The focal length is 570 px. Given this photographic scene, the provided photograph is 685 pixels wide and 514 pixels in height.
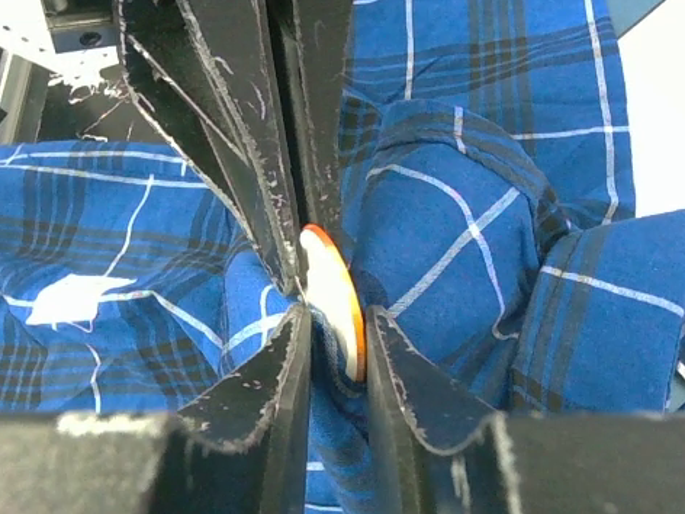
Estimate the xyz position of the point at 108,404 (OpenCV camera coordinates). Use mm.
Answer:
(-132, 83, 322)

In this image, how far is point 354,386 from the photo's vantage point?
0.140 meters

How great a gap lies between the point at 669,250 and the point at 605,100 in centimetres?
11.4

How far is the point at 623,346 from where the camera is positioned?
0.200 meters

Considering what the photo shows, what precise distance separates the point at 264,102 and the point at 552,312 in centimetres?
13.4

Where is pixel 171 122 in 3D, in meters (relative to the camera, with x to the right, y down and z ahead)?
(-0.049, -0.039, 0.164)

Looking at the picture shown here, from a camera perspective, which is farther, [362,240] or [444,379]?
[362,240]

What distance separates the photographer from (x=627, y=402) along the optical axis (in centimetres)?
19.5

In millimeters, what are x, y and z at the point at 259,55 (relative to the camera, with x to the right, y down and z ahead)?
(-18, -45, 125)

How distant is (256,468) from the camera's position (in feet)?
0.165

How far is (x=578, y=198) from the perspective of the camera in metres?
0.271

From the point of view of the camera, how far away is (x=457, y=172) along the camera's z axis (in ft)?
0.607

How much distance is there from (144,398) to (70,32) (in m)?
0.218

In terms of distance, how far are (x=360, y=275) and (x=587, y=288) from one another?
9.9 centimetres

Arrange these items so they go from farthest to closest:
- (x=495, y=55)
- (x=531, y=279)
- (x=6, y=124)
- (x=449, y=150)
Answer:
(x=6, y=124) → (x=495, y=55) → (x=531, y=279) → (x=449, y=150)

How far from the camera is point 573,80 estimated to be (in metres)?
0.302

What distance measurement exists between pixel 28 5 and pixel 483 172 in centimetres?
29.8

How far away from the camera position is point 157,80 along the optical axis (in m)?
0.163

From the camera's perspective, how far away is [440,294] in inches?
6.64

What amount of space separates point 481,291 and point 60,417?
15.8 cm

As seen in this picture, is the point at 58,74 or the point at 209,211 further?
the point at 58,74

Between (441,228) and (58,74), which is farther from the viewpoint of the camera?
(58,74)

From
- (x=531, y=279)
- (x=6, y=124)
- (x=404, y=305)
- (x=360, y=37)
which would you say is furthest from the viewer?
(x=6, y=124)
